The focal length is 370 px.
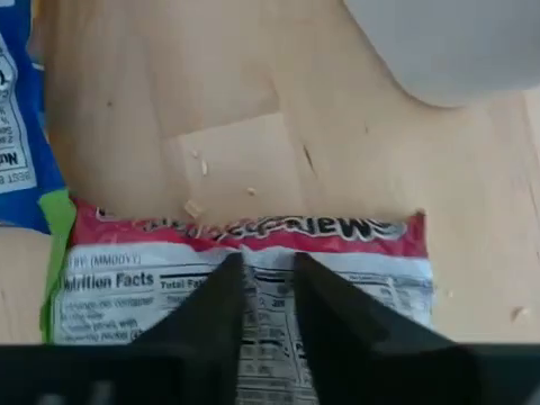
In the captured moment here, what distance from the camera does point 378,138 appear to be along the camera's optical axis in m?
0.127

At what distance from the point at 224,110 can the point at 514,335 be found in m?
0.128

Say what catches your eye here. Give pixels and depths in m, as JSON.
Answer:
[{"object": "green-and-pink noodle packet", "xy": [268, 300], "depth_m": 0.105}]

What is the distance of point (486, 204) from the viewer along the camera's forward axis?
0.133 metres

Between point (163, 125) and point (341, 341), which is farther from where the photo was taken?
point (163, 125)

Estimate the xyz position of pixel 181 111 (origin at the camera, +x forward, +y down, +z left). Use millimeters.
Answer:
(117, -30, 29)

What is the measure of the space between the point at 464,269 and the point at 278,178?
0.238ft

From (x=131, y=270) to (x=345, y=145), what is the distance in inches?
3.12

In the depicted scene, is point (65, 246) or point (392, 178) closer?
point (65, 246)

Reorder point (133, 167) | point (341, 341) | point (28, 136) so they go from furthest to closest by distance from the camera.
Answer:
point (133, 167) > point (28, 136) > point (341, 341)

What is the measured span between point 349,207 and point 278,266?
0.035 metres

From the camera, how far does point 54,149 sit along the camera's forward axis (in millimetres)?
112

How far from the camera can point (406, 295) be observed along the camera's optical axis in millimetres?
114

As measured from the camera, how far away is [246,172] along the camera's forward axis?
12.1 centimetres

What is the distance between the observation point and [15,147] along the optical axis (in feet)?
0.306

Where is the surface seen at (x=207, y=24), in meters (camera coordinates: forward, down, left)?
(0.117, -0.058, 0.020)

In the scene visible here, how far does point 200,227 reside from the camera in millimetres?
113

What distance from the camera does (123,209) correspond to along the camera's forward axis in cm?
11.6
